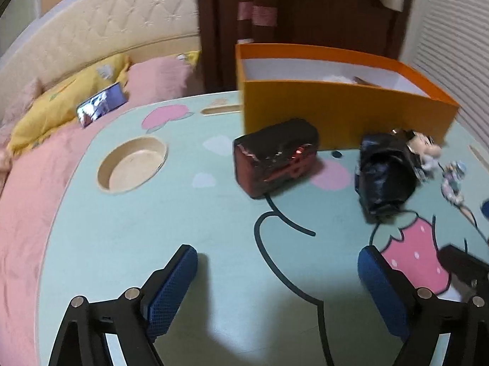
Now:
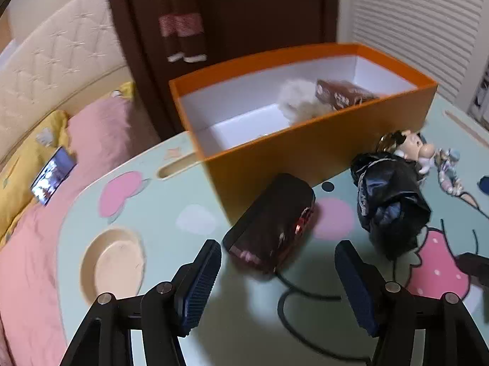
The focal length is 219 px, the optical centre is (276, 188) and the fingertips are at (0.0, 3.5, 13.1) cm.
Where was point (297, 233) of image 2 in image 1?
[293, 160]
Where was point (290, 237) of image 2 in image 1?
[287, 157]
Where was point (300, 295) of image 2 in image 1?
[280, 219]
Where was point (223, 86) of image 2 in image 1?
[279, 62]
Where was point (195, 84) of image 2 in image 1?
[258, 53]
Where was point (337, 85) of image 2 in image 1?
[370, 83]
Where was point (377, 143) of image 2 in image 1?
[388, 132]
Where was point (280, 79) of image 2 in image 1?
[327, 71]
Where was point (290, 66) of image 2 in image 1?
[339, 64]
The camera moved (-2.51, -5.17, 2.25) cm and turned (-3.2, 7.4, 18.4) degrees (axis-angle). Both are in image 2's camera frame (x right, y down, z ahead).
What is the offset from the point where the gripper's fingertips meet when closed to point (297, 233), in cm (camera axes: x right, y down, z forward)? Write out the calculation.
In image 1: (293, 160)
Lens distortion: small
Corrected for the turn = (293, 160) rotated by (3.2, -7.4, -18.4) degrees = (253, 148)
Shift in y = 148 − 233 = -85 px
Pixels from centre = 148 − 188 = -40 px
Depth = (focal length × move down − pixels from centre × move ahead) ÷ shift = (219 × (-5.17) − (-40) × 2.25) ÷ (-85) = (-1132.23 − (-90)) ÷ (-85) = -1042.23 ÷ (-85) = 12.3 cm
Right of the camera = (x − centre x) × depth ÷ focal length = (297 − 276) × 12.3 ÷ 219 = 1.2 cm
Down from the camera = (y − centre y) × depth ÷ focal length = (233 − 188) × 12.3 ÷ 219 = 2.5 cm
Offset = (right, down, depth) − fingertips = (1.2, 2.5, 12.3) − (0.0, 3.5, 13.1) = (1.2, -1.0, -0.8) cm
Between the fingers? maybe
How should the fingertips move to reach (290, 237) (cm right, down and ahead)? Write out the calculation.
In image 1: (287, 157)
Lens distortion: small
Corrected for the turn = (287, 157) rotated by (3.2, -7.4, -18.4) degrees = (247, 147)
Shift in y = 147 − 237 = -90 px
Pixels from centre = 147 − 188 = -41 px
Depth = (focal length × move down − pixels from centre × move ahead) ÷ shift = (219 × (-5.17) − (-41) × 2.25) ÷ (-90) = (-1132.23 − (-92.25)) ÷ (-90) = -1039.98 ÷ (-90) = 11.6 cm
Right of the camera = (x − centre x) × depth ÷ focal length = (290 − 276) × 11.6 ÷ 219 = 0.7 cm
Down from the camera = (y − centre y) × depth ÷ focal length = (237 − 188) × 11.6 ÷ 219 = 2.6 cm
Offset = (right, down, depth) − fingertips = (0.7, 2.6, 11.6) − (0.0, 3.5, 13.1) = (0.7, -0.9, -1.5) cm
Between the fingers? maybe
